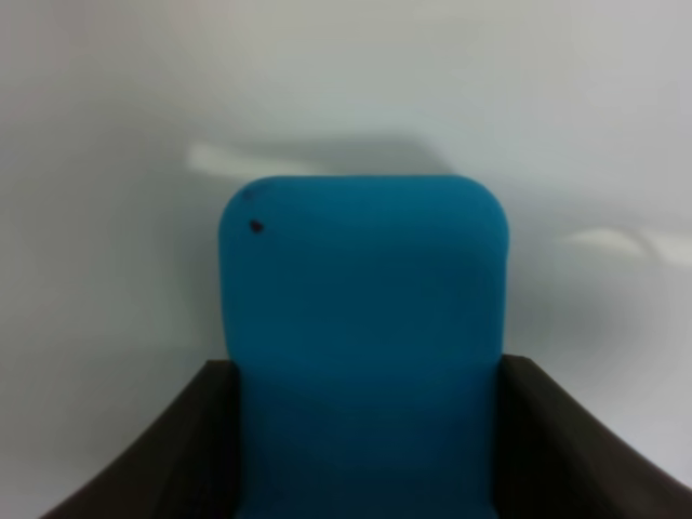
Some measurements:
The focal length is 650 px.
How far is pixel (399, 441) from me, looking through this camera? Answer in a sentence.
The range from the camera to pixel (399, 441) is 11.5 centimeters.

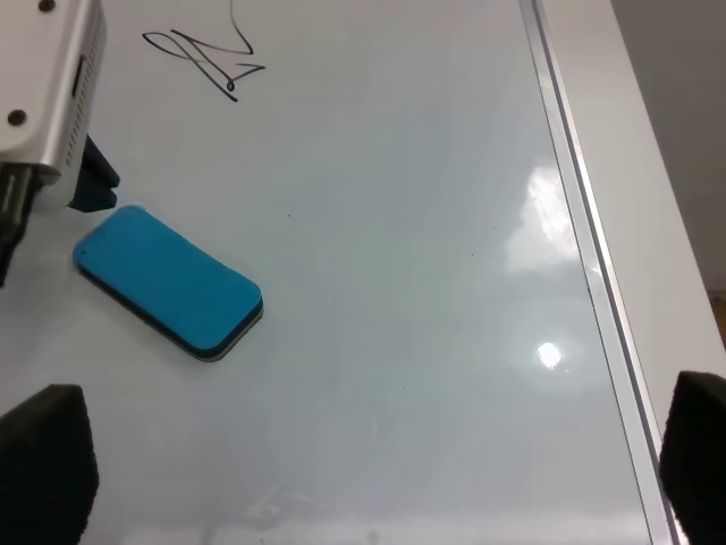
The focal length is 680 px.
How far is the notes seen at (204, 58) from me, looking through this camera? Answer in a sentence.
The range from the camera to the notes seen at (204, 58) is 53.3 centimeters.

